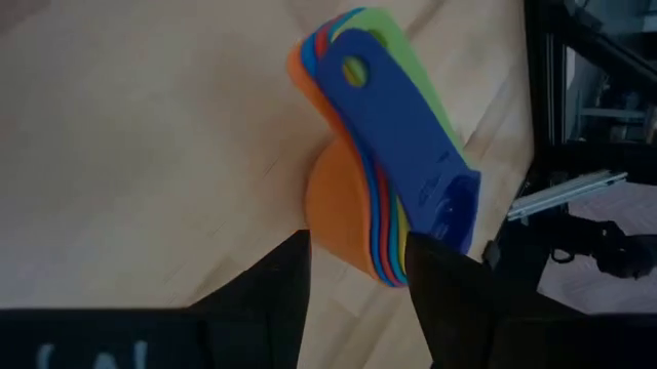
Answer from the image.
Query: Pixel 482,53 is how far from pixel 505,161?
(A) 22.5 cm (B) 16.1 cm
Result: B
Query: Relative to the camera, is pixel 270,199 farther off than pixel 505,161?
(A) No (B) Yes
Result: A
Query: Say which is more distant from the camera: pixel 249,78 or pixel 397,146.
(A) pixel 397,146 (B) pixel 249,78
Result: B
